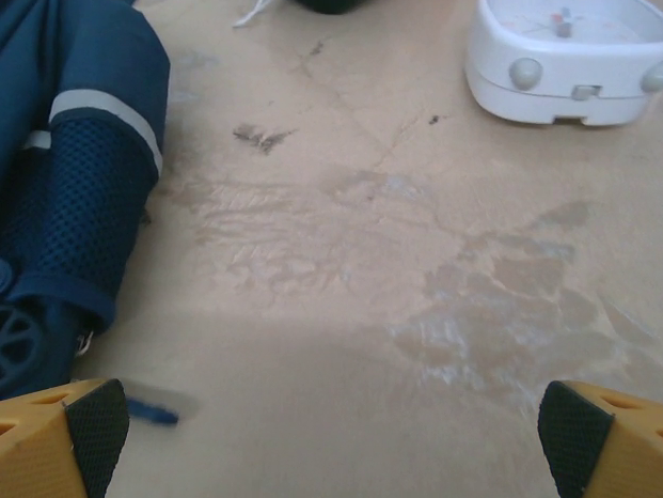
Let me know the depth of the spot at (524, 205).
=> About 19.7 cm from the camera.
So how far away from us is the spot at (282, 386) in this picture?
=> The spot at (282, 386) sits about 15.4 cm away.
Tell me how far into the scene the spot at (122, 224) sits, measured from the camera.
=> It's 16.2 cm away.
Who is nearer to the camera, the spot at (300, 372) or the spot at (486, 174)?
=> The spot at (300, 372) sits closer.
